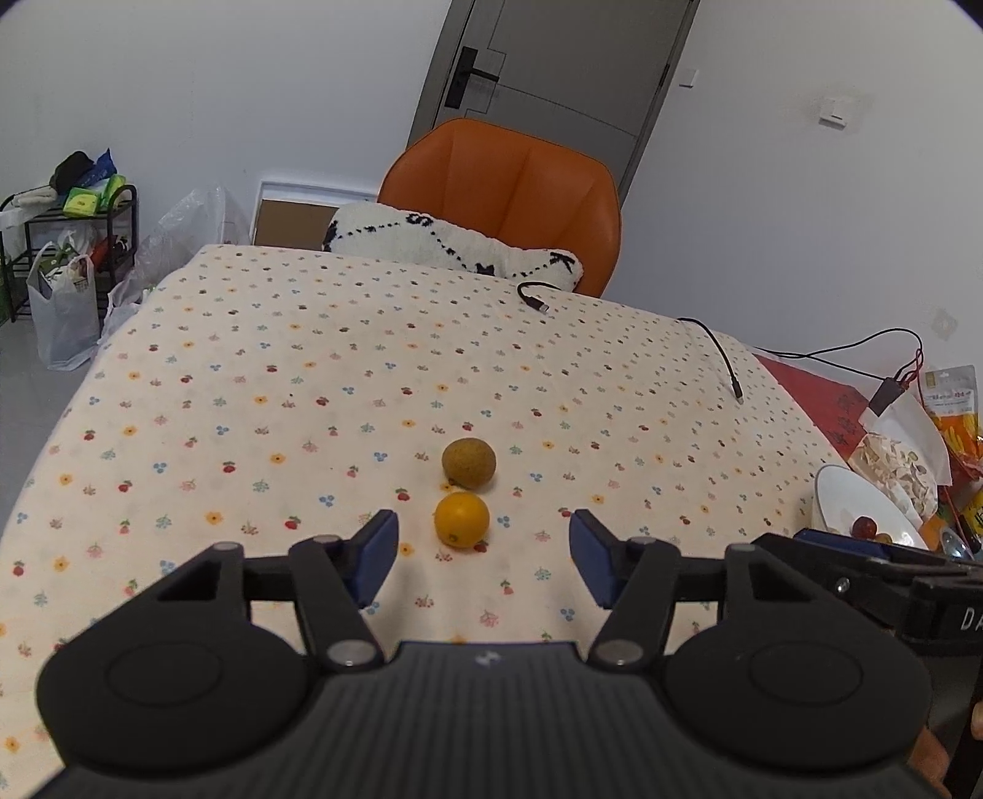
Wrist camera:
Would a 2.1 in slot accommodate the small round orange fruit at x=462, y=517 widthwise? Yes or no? Yes.
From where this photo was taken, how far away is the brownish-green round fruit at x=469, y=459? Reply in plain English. The brownish-green round fruit at x=469, y=459 sits about 9.1 in away.
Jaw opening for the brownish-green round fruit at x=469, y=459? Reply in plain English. 1.1 in wide.
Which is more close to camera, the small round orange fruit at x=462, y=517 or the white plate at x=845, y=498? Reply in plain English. Should be the small round orange fruit.
